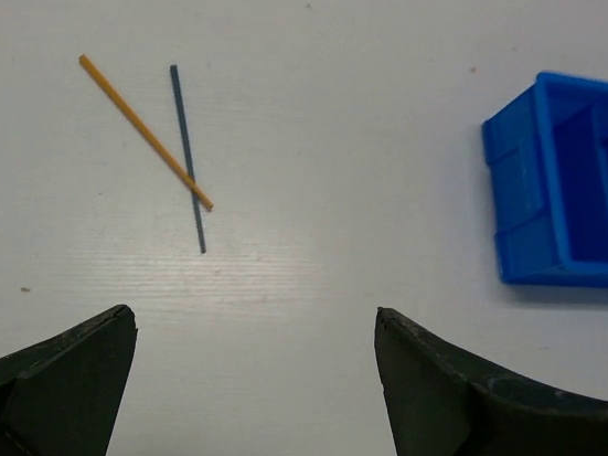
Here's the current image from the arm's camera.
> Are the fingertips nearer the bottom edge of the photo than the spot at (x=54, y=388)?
no
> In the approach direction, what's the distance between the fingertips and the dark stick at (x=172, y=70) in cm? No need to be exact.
33
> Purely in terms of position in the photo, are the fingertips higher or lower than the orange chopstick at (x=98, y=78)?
lower
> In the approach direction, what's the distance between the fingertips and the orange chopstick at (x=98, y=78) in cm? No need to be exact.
31
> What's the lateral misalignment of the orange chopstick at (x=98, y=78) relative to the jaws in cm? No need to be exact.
left by 15
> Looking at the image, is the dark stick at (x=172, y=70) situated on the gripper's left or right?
left
